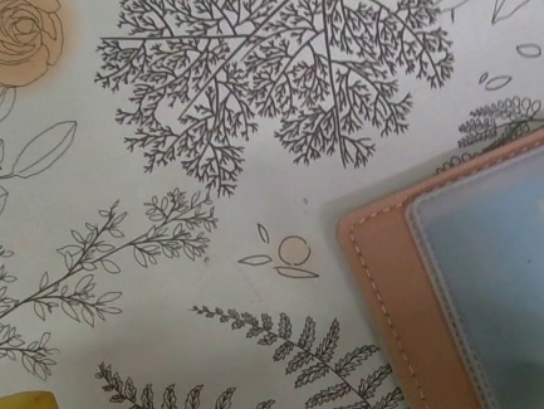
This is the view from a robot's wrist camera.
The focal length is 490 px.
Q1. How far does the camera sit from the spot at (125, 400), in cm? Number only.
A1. 12.0

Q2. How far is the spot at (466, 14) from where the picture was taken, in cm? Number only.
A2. 11.5

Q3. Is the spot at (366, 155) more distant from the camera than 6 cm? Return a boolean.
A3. true

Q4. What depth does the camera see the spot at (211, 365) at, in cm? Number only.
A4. 11.8

